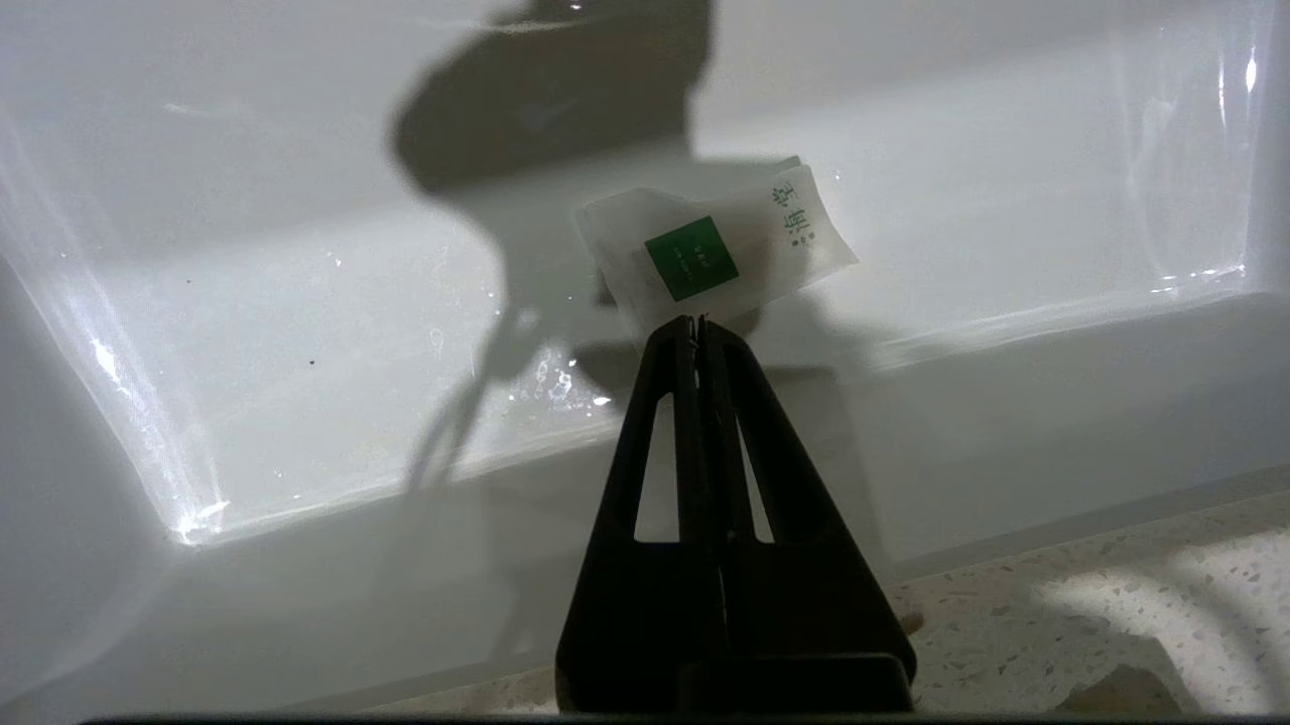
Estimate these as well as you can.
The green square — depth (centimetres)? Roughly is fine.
Around 25 cm.
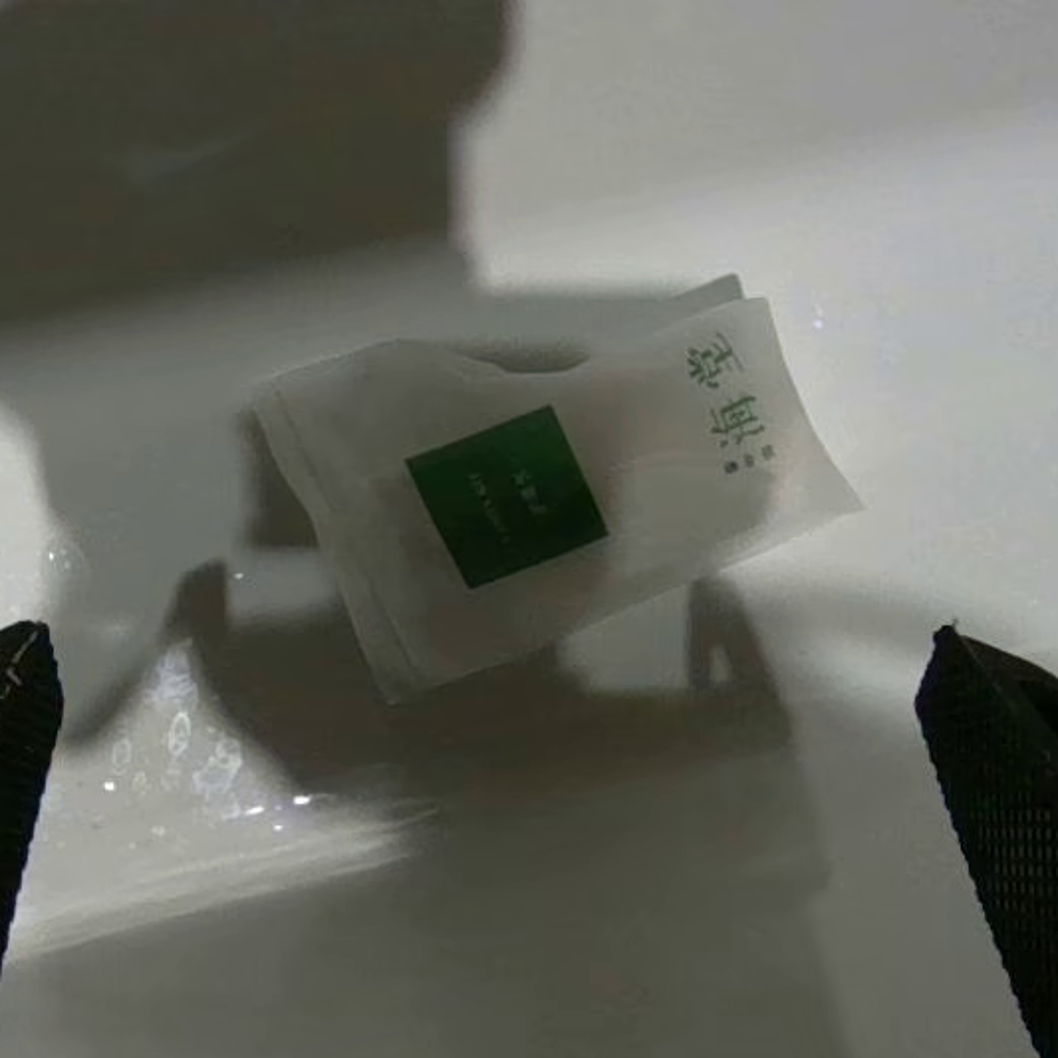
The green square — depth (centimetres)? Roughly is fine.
Around 23 cm.
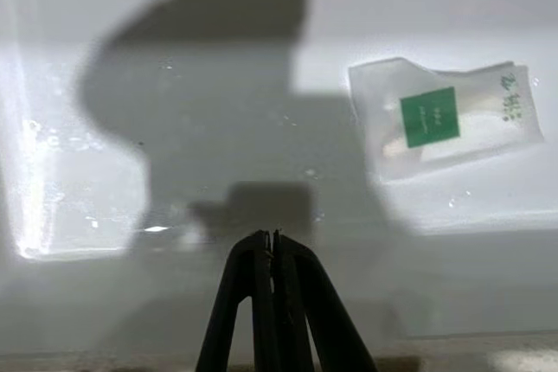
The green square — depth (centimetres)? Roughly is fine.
Around 31 cm.
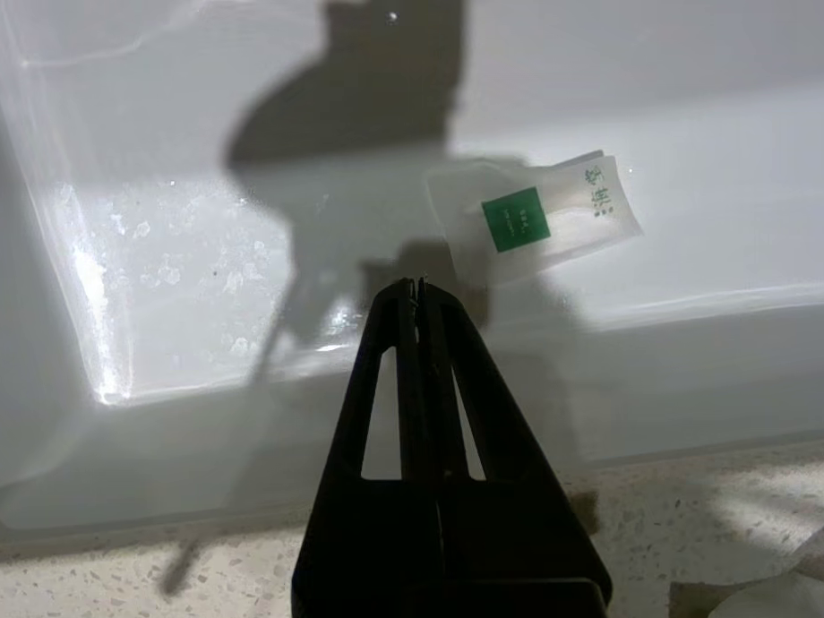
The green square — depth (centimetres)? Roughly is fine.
Around 30 cm.
